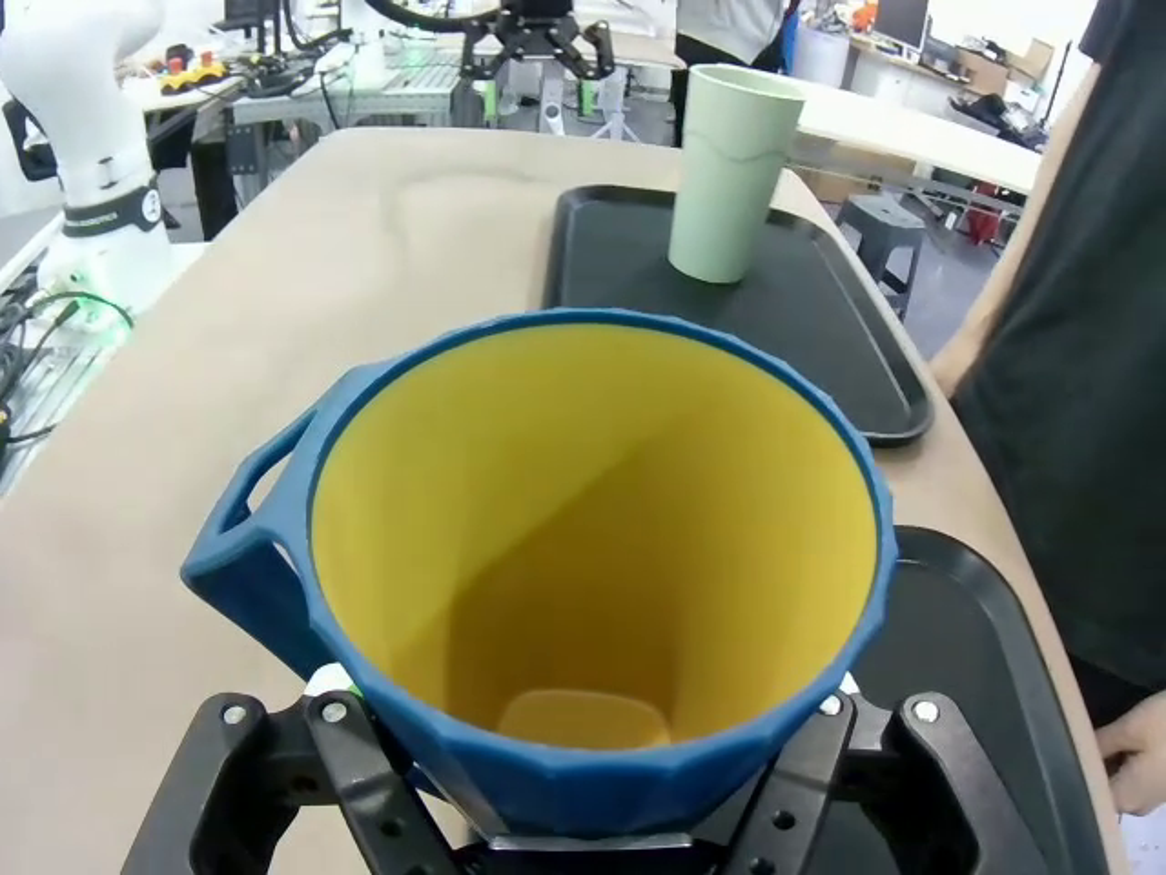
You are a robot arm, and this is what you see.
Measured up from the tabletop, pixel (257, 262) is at 0.0 inches.
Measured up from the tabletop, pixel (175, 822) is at 6.3 inches.
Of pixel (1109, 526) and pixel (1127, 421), pixel (1109, 526) is lower.
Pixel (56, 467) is 0.0 inches above the tabletop.
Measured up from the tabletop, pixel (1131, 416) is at 4.1 inches.
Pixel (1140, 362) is 5.2 inches above the tabletop.
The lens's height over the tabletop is 9.7 inches.
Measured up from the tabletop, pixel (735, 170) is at 4.1 inches.
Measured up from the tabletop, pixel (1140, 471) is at 3.4 inches.
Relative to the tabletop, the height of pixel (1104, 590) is 0.8 inches.
